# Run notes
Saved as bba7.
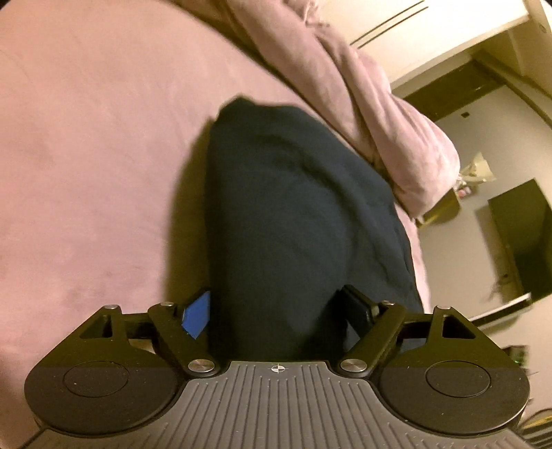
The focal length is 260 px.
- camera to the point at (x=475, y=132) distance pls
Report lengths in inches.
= 79
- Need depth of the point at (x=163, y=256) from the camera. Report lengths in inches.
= 7
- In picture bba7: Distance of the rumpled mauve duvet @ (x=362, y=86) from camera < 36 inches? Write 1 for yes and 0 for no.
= 1
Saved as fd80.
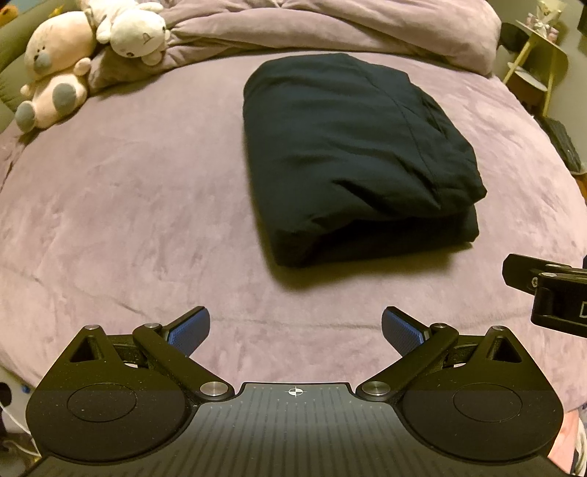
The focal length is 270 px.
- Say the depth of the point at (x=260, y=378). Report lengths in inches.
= 10
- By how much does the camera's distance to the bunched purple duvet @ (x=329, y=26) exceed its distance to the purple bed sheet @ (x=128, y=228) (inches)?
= 9
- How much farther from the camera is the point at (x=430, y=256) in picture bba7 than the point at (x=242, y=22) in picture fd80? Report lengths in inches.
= 54
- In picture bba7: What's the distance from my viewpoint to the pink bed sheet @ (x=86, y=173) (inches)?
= 6
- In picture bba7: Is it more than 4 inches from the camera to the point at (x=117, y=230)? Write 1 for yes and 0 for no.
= 1
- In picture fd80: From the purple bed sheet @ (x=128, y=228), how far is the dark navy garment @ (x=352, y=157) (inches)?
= 13
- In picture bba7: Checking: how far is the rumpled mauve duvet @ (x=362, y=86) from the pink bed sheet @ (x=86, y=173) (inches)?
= 23
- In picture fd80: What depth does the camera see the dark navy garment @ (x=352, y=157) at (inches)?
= 9
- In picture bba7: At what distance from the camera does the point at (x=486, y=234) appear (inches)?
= 62
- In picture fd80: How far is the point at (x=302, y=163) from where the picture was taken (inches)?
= 10
